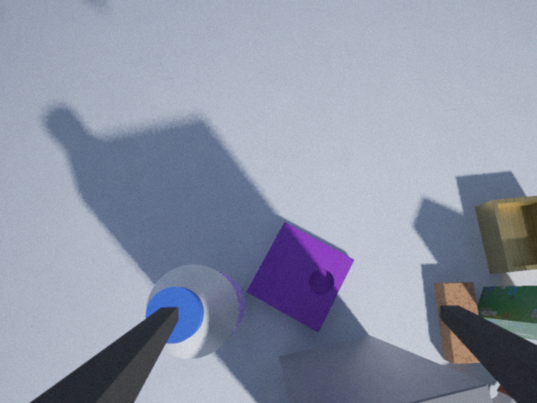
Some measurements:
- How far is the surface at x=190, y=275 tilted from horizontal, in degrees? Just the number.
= 64
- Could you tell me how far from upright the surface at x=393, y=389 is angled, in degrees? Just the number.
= 0
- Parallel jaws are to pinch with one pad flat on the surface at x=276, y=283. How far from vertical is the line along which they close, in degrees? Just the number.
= 0
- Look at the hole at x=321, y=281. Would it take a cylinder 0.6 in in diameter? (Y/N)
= Y.
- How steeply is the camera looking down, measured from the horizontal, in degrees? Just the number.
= 77
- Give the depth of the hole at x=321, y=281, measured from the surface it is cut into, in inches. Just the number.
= 0.4
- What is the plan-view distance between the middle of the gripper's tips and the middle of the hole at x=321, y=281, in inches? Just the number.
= 1.7
